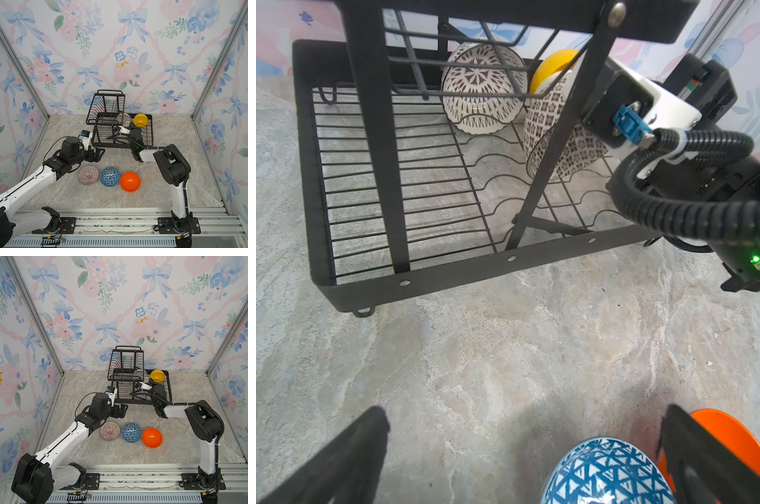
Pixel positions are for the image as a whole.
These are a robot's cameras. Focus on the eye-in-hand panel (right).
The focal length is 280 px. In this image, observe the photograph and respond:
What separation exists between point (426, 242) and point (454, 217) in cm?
4.5

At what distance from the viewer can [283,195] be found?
308 millimetres

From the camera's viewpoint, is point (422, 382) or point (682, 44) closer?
point (422, 382)

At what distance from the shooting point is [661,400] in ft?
0.982

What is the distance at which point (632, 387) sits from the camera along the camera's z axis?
298 mm

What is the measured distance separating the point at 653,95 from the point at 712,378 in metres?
0.330

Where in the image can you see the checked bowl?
[568, 148]

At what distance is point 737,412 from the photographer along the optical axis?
1.028 ft

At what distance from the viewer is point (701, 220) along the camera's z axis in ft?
0.265

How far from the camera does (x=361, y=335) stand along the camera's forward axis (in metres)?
0.263

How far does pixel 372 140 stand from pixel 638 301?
1.103 ft

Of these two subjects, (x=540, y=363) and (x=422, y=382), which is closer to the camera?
(x=422, y=382)

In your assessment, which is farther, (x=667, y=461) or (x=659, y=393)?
(x=659, y=393)

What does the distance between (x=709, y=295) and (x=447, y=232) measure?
1.221ft

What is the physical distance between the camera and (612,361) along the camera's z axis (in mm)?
307

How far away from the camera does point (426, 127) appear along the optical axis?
15.34 inches

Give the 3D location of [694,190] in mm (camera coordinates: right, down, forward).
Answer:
(132, -40, 192)

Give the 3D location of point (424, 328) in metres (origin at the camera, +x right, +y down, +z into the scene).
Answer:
(-0.080, 0.069, 0.278)
